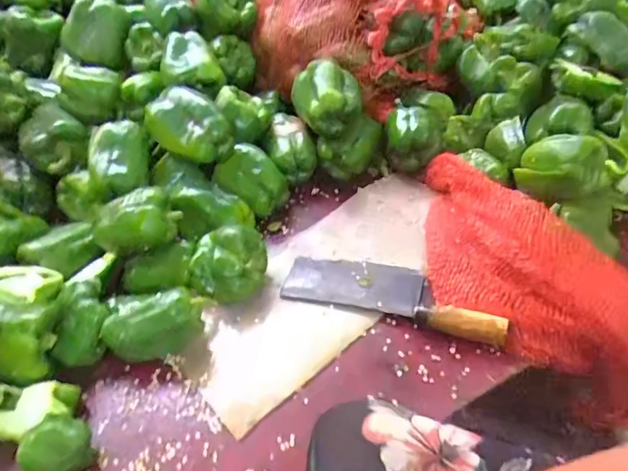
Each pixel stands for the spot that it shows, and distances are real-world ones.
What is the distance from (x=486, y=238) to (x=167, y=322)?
0.376m

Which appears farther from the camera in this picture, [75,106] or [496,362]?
[75,106]

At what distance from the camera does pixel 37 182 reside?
2.319ft

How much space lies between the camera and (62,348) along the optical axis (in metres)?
0.520

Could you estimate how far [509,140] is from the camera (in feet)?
2.205

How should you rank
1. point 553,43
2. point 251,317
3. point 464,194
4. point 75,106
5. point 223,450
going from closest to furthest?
point 223,450, point 251,317, point 464,194, point 75,106, point 553,43

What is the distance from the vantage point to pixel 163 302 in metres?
0.511

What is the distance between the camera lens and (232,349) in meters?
0.582

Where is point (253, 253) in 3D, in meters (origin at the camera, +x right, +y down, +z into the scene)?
(-0.072, 0.022, 0.583)

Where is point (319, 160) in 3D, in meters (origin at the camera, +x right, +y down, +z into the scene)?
(0.009, -0.109, 0.717)

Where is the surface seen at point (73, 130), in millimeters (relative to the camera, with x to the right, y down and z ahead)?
(-340, -148, 690)

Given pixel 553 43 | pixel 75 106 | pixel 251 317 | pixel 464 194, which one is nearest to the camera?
pixel 251 317

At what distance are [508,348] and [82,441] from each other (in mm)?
428

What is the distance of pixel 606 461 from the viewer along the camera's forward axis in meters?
0.301

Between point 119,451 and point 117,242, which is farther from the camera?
point 117,242

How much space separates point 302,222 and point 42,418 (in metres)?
0.392

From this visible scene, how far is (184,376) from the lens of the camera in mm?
523

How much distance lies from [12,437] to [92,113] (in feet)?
1.497

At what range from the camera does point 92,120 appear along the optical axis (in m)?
0.728

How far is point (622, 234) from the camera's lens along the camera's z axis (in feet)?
2.205

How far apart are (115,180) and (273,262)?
0.235 m

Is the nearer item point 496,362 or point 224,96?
point 496,362

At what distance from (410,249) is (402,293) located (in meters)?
0.110
